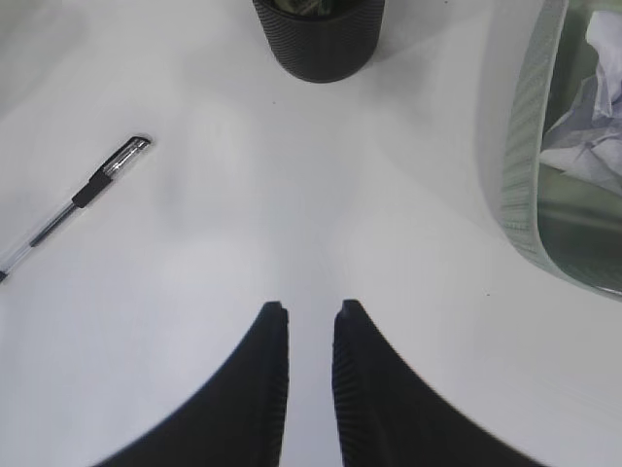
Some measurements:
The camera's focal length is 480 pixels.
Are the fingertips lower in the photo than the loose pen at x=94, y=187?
yes

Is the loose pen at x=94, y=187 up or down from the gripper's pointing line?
down

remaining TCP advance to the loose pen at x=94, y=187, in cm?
22.3 cm

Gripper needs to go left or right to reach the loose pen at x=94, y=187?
left

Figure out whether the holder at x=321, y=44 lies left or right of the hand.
right

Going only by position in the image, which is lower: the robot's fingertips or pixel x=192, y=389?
pixel x=192, y=389

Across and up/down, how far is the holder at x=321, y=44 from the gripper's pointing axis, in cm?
right by 1.1 cm, up by 5.0 cm

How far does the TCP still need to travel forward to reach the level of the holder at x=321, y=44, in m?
0.182 m

